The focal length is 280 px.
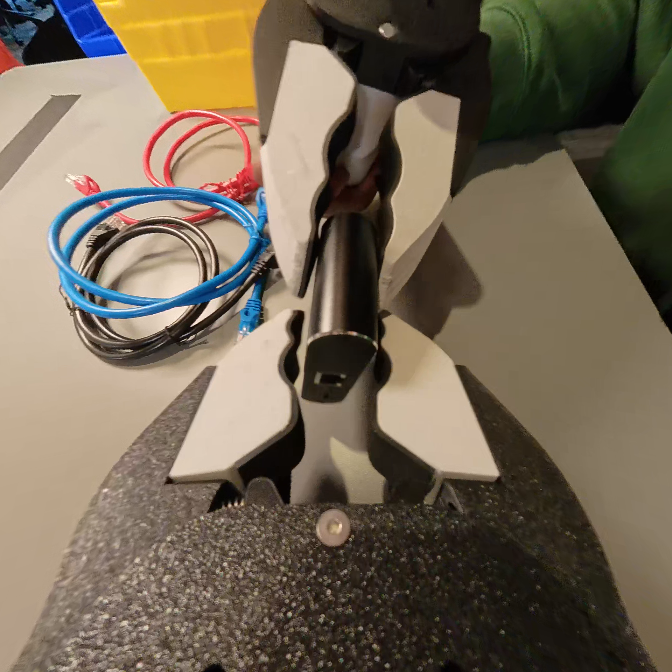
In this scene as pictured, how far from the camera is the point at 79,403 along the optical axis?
18.3cm

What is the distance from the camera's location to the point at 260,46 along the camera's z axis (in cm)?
10.3

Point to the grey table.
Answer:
(91,418)

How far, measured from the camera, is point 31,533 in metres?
0.150

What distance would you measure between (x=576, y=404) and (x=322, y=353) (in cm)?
15.7

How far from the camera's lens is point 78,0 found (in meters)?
0.449

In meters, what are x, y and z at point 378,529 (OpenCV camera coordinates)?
(0.007, 0.034, 0.049)

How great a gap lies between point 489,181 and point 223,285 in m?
0.236

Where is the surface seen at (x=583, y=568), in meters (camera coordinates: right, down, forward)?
(0.042, 0.040, 0.048)

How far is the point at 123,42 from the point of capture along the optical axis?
28.3 cm

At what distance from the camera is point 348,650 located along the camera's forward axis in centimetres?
3.8

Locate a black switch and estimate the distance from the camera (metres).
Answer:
(342, 272), 0.089 metres

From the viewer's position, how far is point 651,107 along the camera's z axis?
0.181m

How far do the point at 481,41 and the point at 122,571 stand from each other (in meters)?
0.203

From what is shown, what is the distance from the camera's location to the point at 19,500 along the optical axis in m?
0.158

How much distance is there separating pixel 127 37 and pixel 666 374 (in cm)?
51.9

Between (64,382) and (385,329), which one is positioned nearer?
(385,329)

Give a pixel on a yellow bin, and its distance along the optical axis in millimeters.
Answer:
(189, 50), 287 millimeters

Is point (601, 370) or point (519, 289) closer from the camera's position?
point (601, 370)

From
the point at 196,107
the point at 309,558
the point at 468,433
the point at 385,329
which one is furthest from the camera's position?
the point at 196,107
